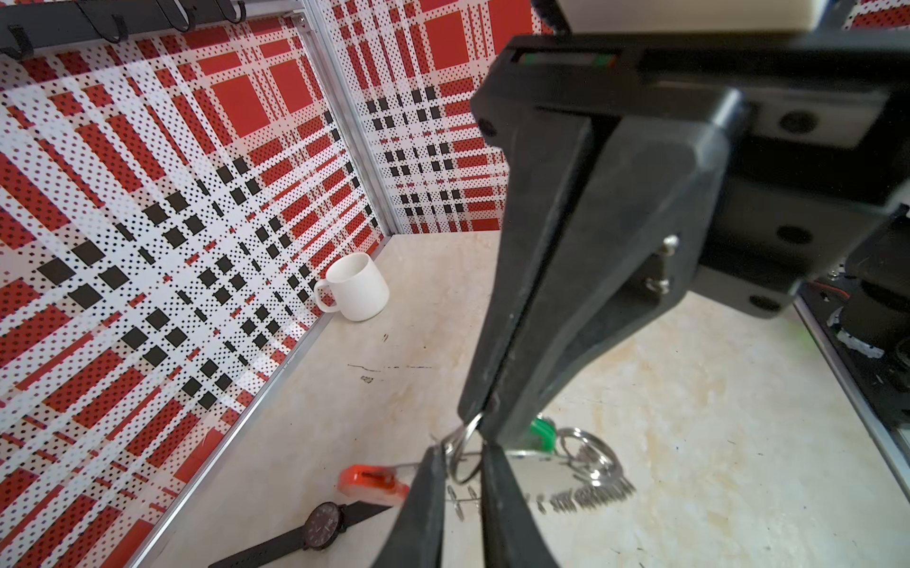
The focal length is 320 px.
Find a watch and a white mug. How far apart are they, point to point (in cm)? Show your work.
Watch: pixel (330, 519), depth ~ 34.4 cm
White mug: pixel (355, 282), depth ~ 53.9 cm
Difference across the image ~ 24.1 cm
Depth difference = 53.9 - 34.4 = 19.5 cm
Straight-line distance = sqrt(difference across the image**2 + depth difference**2) = sqrt(24.1**2 + 19.5**2) = 31.0 cm
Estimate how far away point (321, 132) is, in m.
0.66
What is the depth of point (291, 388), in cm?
50.4
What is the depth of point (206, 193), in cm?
46.8
